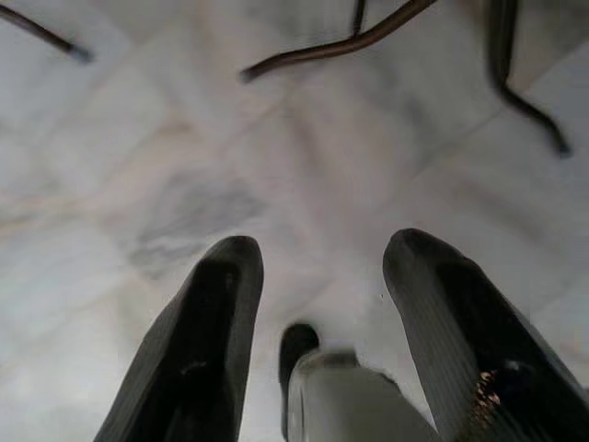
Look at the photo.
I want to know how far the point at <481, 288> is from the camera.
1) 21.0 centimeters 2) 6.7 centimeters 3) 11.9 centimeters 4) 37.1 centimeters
2) 6.7 centimeters
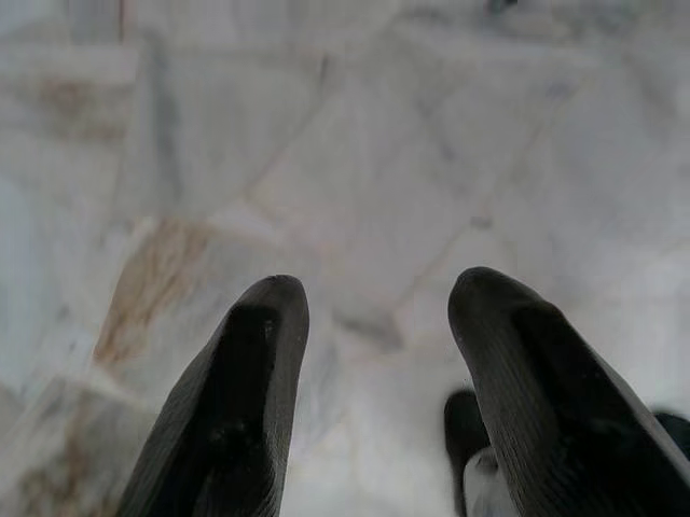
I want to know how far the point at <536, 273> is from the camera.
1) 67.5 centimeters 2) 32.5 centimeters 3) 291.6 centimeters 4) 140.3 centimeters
1) 67.5 centimeters
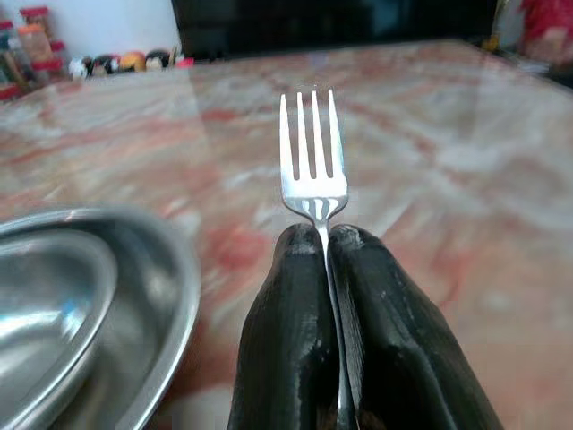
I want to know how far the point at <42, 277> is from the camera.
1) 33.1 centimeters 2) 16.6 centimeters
2) 16.6 centimeters
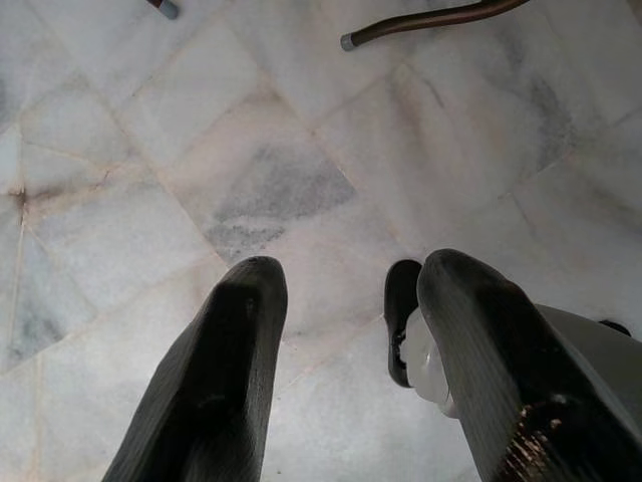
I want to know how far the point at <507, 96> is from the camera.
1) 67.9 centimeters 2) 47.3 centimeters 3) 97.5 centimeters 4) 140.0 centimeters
1) 67.9 centimeters
